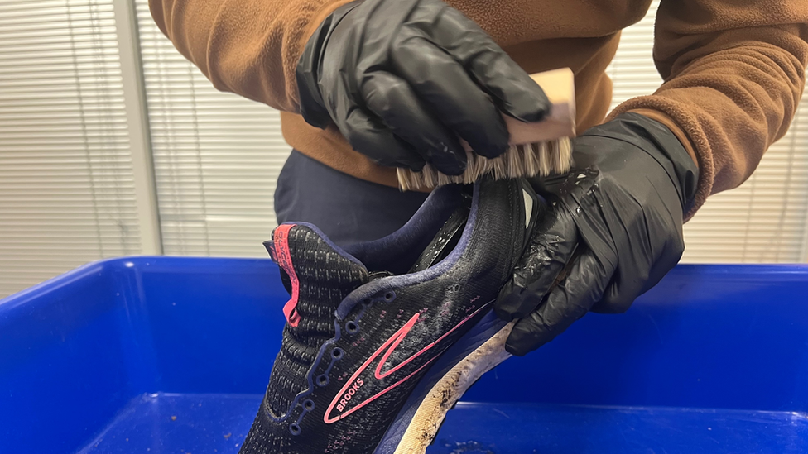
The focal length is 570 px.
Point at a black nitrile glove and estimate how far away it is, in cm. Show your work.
Position in the image: (601, 229)
Opposite edges: (513, 353), (669, 130)
Size in pixels = sqrt((669 - 513)^2 + (353 - 130)^2) = 272 px
Physical size ≈ 15.9 cm
Distance = focal length * physical size / size in pixels = 570 * 15.9 / 272 = 33.3 cm
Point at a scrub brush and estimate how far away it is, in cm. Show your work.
Position in the image: (523, 140)
Opposite edges: (402, 188), (574, 111)
Size in pixels = sqrt((574 - 402)^2 + (188 - 111)^2) = 188 px
Physical size ≈ 9.9 cm
Distance = focal length * physical size / size in pixels = 570 * 9.9 / 188 = 30.0 cm
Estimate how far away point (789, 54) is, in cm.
42.8
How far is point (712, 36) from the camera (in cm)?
45.0
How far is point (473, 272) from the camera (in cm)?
33.9
